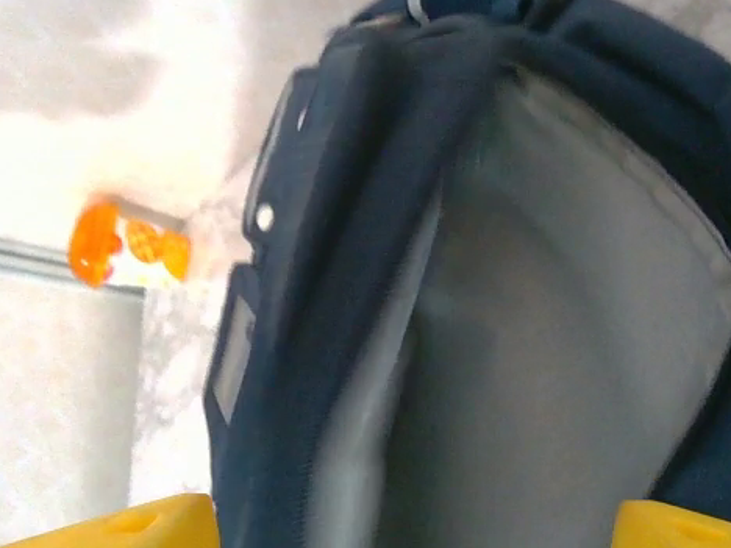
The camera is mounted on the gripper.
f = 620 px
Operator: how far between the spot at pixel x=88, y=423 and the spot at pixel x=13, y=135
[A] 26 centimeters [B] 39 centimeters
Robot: [B]
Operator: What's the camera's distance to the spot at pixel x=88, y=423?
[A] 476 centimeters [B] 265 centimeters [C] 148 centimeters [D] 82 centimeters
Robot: [D]
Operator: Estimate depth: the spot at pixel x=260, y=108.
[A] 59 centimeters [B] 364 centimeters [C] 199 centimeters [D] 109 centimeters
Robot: [A]
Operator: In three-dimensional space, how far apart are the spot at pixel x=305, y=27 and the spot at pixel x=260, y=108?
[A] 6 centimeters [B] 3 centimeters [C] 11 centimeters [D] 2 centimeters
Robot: [C]
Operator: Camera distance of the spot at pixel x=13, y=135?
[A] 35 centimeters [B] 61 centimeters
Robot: [B]
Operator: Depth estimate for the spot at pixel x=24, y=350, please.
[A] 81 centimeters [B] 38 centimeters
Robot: [A]
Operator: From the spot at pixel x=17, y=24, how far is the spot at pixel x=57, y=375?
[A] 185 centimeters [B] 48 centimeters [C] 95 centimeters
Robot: [B]
